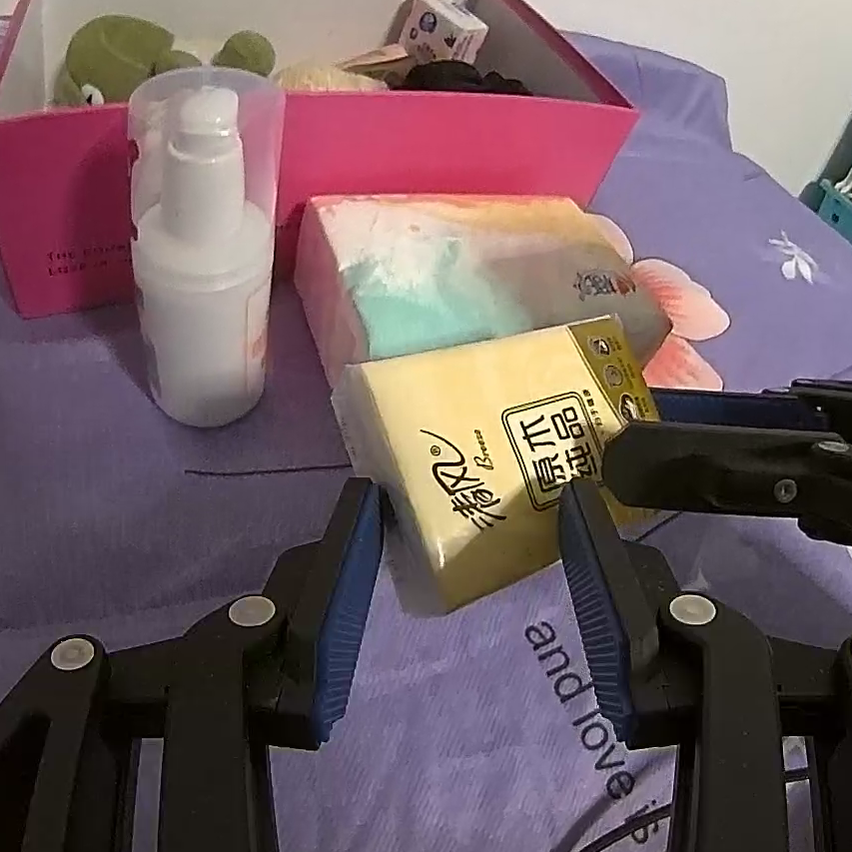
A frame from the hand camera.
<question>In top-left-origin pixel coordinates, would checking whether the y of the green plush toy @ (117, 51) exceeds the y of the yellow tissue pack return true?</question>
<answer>No.</answer>
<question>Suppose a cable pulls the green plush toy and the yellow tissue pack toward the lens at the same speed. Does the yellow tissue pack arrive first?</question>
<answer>Yes.</answer>
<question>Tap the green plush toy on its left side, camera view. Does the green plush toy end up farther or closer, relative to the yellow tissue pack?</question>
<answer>Closer.</answer>
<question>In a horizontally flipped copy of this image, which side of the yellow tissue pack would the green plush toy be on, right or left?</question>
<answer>Right.</answer>
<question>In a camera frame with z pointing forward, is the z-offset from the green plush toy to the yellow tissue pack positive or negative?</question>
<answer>Negative.</answer>
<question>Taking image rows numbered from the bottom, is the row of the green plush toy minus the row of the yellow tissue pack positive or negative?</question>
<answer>Positive.</answer>
